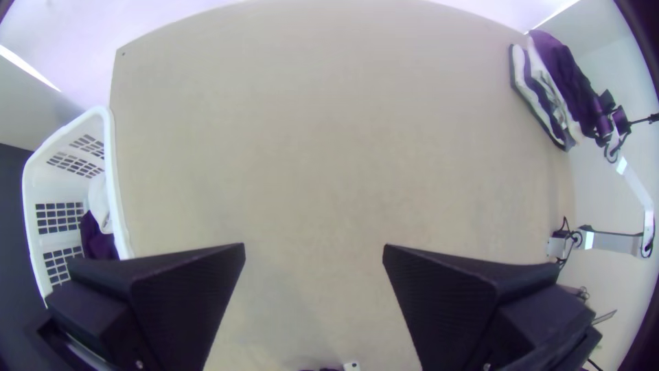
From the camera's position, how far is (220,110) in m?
0.31

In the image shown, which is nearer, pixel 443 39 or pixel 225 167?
pixel 225 167

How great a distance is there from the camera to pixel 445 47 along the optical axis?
371 mm

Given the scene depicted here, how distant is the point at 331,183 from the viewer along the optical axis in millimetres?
323

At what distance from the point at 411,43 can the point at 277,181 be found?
0.36m

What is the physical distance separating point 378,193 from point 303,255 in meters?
0.14

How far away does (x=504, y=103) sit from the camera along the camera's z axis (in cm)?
38.6

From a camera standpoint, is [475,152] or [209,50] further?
[475,152]

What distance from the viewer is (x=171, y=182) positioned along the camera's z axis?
11.60 inches

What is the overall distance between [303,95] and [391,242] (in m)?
0.25

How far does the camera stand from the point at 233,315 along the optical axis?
0.29 metres

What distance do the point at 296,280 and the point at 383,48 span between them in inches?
15.86

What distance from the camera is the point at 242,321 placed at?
29.6 cm

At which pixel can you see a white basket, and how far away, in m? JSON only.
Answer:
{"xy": [114, 178], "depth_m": 0.277}

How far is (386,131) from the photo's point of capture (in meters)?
0.34

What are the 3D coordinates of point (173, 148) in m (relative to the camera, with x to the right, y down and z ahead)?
(-0.202, -0.060, 0.297)

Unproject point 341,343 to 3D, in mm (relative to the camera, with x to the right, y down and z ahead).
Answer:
(45, 238, 312)
